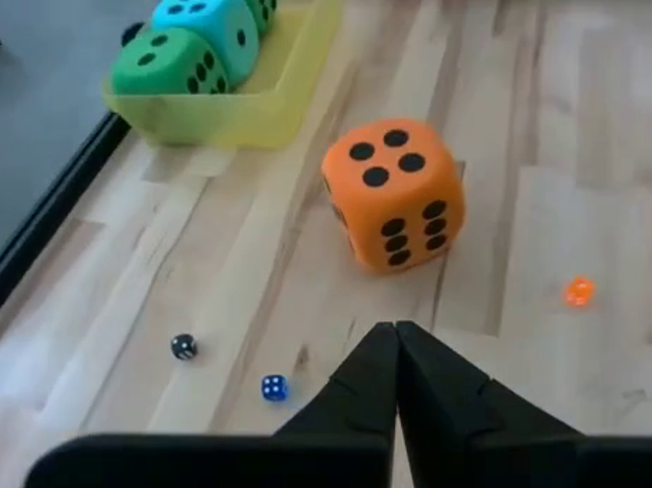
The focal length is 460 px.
the yellow tray at (251, 117) separation from fingertips - 0.347 metres.
forward distance from the fingertips along the approach axis to the teal die at (219, 23) - 0.390 metres.
delta to the green die at (160, 68) (gripper frame) - 0.182 metres left; 0.076 metres up; 0.335 metres forward.
distance, fingertips to the orange die at (388, 167) - 0.200 metres.
lateral correction for the teal die at (219, 23) - Left.
